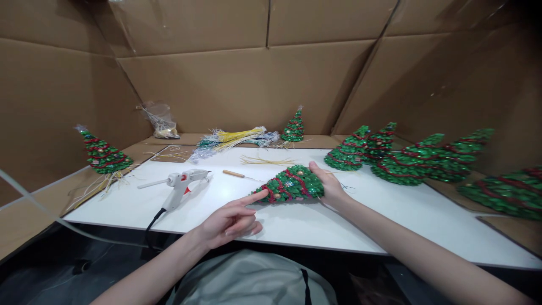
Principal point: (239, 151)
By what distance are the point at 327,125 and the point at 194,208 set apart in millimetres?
701

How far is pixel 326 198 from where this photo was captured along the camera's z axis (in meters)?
0.264

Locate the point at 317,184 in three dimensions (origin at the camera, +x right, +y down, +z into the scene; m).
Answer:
(0.156, 0.087, 0.264)

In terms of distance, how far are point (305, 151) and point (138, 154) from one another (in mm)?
668

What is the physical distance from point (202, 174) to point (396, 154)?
51.4 cm

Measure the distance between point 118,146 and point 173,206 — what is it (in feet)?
1.684

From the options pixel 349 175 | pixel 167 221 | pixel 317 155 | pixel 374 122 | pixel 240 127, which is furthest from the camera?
pixel 240 127

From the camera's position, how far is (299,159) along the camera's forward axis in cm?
47.2

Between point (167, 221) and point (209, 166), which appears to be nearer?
point (167, 221)

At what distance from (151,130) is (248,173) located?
0.642 meters

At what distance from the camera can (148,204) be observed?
33.7cm

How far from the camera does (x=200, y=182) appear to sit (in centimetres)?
38.2

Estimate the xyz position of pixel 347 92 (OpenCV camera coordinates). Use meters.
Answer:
(0.433, -0.308, 0.525)

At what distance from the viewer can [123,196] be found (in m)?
0.348

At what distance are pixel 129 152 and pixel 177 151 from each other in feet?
0.650

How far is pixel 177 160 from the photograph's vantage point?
494 mm

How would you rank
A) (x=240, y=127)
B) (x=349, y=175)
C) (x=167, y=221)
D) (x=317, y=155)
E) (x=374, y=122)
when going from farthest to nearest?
(x=240, y=127) → (x=374, y=122) → (x=317, y=155) → (x=349, y=175) → (x=167, y=221)

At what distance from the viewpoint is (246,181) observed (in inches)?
14.65

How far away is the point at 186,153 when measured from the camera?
0.536 meters

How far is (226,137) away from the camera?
587mm

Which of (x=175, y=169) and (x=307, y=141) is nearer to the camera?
(x=175, y=169)

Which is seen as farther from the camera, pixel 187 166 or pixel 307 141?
pixel 307 141

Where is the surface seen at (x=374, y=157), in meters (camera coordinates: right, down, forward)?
(0.425, 0.025, 0.415)
